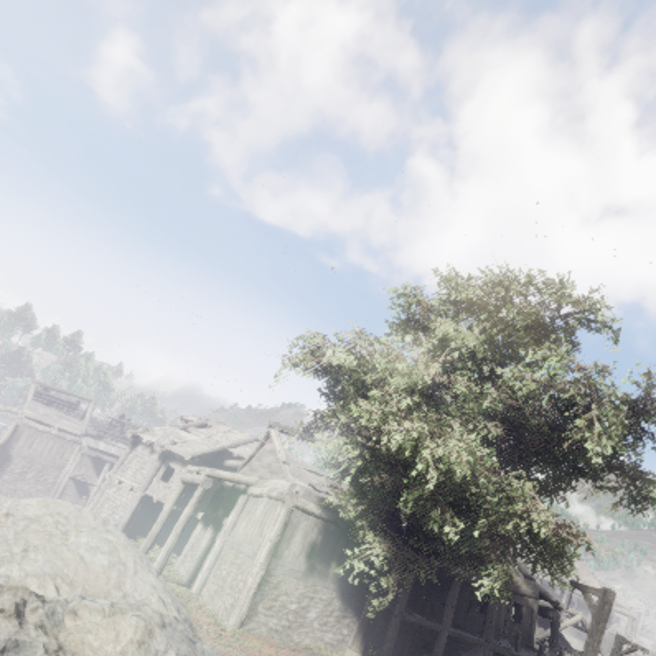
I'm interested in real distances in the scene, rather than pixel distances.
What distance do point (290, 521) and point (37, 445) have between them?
3253cm

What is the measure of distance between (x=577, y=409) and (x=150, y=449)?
90.3ft

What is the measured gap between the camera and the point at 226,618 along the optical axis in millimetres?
18376

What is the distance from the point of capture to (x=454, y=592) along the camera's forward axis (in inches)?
777

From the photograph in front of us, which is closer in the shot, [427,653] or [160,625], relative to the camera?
[160,625]

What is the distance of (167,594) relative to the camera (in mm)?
15850

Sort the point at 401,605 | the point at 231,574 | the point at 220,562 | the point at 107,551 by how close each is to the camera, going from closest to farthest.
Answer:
the point at 107,551
the point at 401,605
the point at 231,574
the point at 220,562

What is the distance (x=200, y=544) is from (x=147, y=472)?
8.96 m

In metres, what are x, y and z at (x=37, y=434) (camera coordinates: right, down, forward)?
(-23.46, 9.05, 43.97)

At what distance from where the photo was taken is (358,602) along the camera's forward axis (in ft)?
66.5

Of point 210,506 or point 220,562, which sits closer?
point 220,562

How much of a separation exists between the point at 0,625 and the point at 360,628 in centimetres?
1019

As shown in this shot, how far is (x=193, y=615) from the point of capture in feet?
60.3

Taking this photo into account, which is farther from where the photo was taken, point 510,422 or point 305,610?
point 305,610

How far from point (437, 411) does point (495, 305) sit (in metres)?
4.66

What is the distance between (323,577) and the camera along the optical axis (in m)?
19.8

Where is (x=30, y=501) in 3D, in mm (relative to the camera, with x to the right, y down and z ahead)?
(-10941, 6601, 19701)

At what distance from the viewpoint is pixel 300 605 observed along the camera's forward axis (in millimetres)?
19174

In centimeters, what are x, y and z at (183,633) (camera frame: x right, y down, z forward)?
(-322, 692, 1127)

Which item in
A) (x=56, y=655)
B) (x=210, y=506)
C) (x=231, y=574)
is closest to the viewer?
(x=56, y=655)

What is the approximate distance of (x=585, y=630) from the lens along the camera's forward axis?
3588cm

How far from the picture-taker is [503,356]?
14723 mm

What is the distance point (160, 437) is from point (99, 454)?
13.9 metres
